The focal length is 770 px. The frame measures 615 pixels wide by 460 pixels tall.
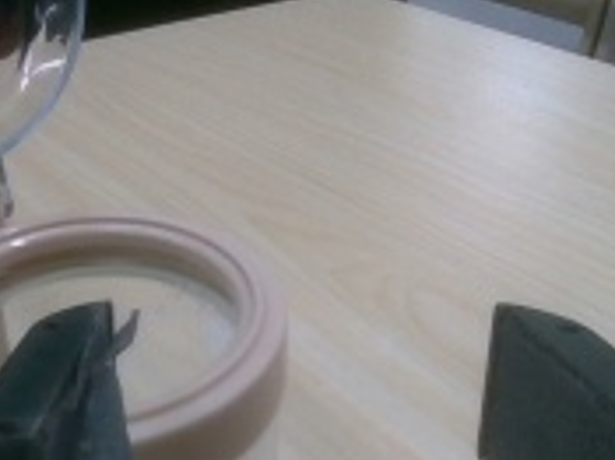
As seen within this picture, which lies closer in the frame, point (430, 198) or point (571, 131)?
point (430, 198)

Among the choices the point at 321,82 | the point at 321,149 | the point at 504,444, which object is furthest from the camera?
the point at 321,82

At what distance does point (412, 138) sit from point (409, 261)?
12.9 centimetres

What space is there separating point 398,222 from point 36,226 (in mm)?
227

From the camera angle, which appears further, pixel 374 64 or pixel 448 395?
pixel 374 64

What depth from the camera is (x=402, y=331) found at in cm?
29.8

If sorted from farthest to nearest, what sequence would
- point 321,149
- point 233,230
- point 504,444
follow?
point 321,149
point 233,230
point 504,444

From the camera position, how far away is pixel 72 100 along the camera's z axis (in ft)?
1.53

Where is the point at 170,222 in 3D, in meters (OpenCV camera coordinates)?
(-0.032, -0.001, 0.174)

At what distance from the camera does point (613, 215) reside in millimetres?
388

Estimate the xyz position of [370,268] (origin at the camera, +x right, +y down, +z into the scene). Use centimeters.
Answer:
(2.7, 1.7, 33.4)

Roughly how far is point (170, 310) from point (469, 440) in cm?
13.0

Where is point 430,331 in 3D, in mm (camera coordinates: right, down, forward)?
(47, 40, 300)

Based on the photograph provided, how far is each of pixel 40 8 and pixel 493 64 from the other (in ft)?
1.43

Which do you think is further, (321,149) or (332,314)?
(321,149)

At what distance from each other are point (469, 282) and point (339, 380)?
0.288 feet

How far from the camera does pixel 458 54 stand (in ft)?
1.89

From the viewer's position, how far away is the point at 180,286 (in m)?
0.17

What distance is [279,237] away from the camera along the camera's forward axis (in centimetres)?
35.3

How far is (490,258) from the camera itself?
1.141 feet

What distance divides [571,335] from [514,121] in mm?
401

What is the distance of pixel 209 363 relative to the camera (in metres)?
0.14

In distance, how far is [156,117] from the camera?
452mm
